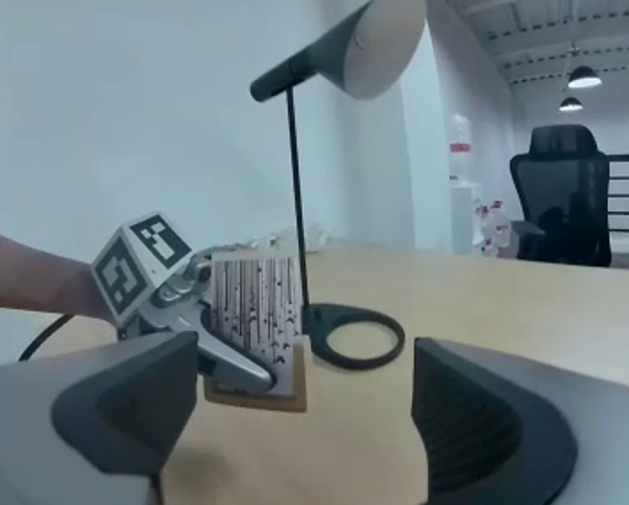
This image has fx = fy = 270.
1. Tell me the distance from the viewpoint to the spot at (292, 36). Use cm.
84 centimetres
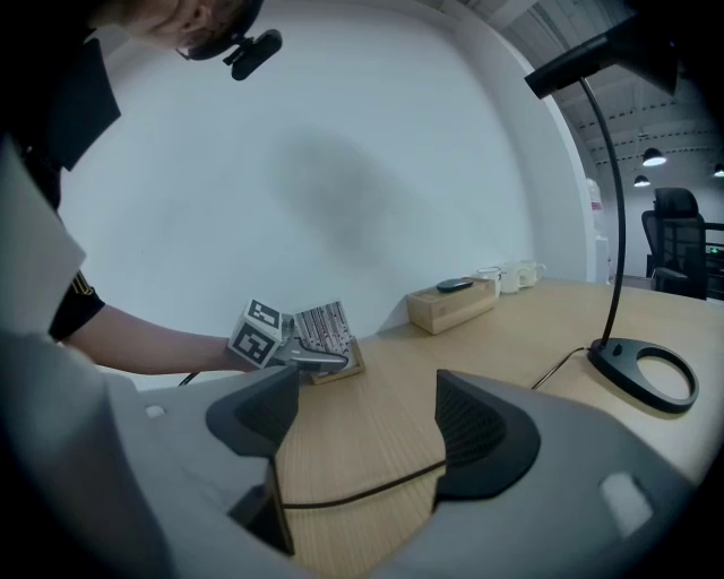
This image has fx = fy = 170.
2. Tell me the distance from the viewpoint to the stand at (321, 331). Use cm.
26 centimetres
